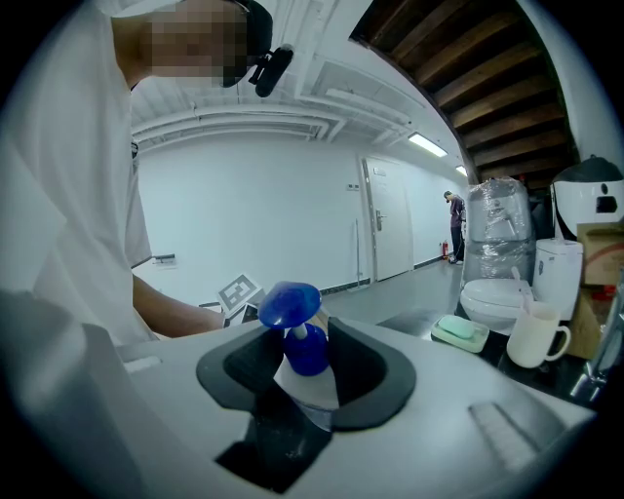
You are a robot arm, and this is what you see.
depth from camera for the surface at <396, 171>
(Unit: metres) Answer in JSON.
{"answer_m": 2.26}
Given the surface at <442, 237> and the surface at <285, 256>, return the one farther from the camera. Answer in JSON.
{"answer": "surface at <442, 237>"}
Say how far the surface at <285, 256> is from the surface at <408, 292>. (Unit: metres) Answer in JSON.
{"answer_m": 1.69}
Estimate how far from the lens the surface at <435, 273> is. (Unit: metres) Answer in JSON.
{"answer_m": 2.08}
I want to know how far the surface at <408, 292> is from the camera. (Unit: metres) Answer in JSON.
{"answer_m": 1.70}
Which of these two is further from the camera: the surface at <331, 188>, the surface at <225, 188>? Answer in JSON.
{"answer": "surface at <331, 188>"}
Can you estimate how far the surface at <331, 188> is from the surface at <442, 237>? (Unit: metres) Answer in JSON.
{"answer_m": 2.93}
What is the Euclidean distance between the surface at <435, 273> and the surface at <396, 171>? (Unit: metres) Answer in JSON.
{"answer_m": 1.94}
